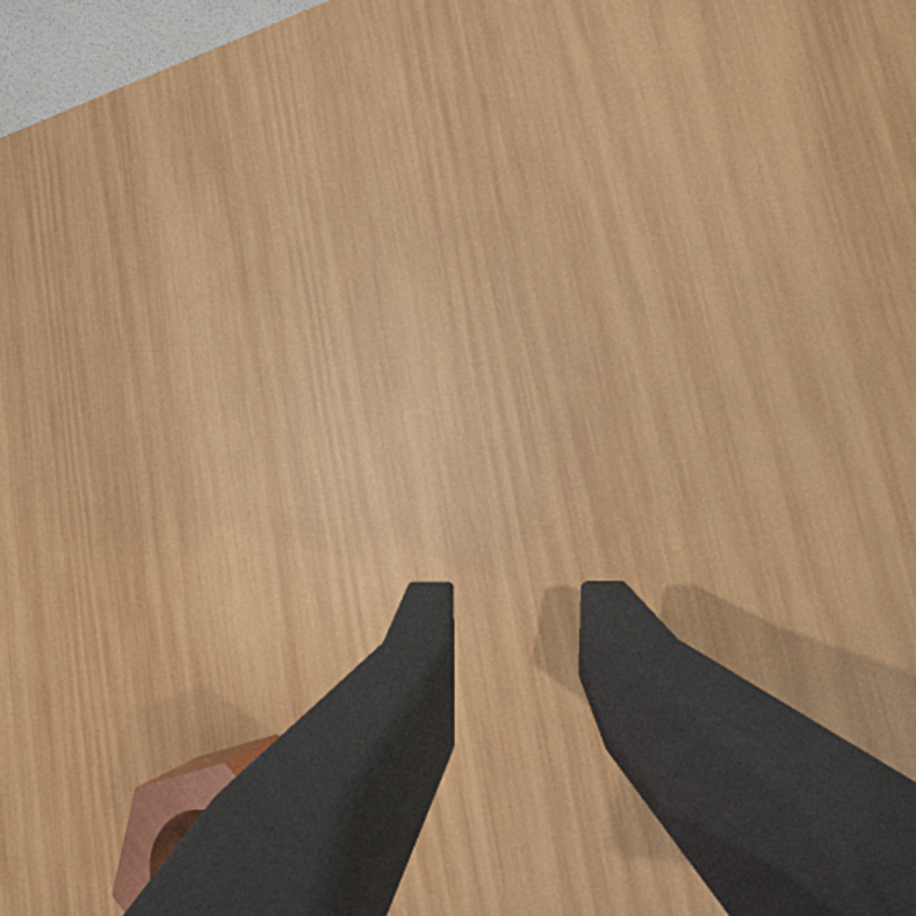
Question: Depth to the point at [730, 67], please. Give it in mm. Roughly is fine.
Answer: 146 mm

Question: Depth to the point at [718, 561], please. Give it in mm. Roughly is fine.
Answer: 137 mm

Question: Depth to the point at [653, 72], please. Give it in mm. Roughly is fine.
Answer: 150 mm

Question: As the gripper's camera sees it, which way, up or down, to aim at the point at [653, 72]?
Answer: up

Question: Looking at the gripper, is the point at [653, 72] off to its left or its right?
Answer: right

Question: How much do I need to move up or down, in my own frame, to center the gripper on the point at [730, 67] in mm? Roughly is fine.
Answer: up 103 mm

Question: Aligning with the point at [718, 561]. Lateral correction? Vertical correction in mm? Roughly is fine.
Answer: right 42 mm, up 3 mm

